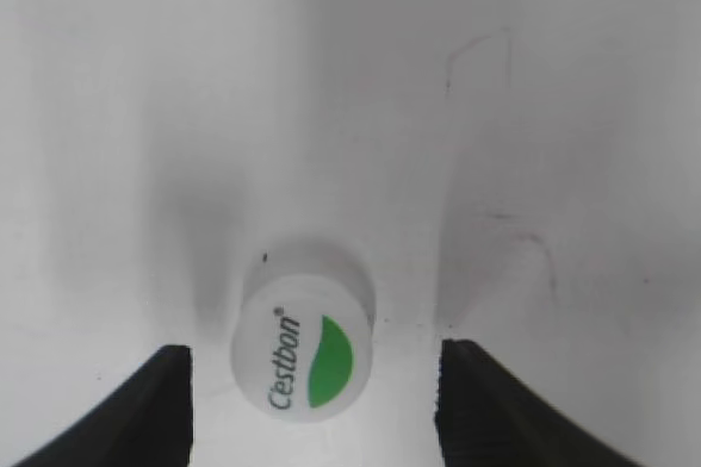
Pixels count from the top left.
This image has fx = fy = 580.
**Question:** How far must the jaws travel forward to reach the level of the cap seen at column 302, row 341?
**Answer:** approximately 0.7 centimeters

